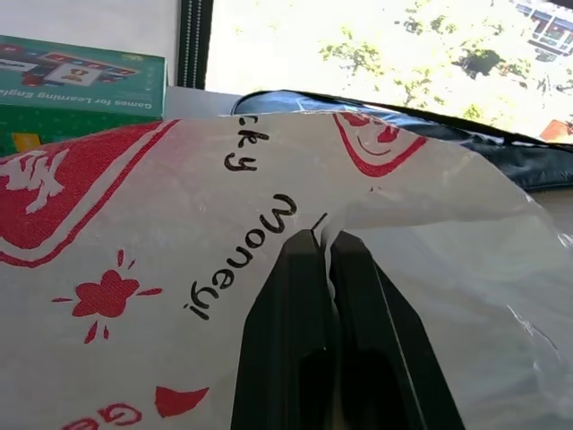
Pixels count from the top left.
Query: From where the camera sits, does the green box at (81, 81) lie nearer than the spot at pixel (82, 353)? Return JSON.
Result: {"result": false}
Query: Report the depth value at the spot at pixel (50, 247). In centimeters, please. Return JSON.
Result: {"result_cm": 11.9}
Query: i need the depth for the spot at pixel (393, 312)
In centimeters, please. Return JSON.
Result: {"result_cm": 6.7}
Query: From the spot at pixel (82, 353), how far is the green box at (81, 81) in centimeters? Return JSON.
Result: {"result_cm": 28.3}
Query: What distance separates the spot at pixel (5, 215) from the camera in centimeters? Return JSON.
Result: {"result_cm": 12.2}
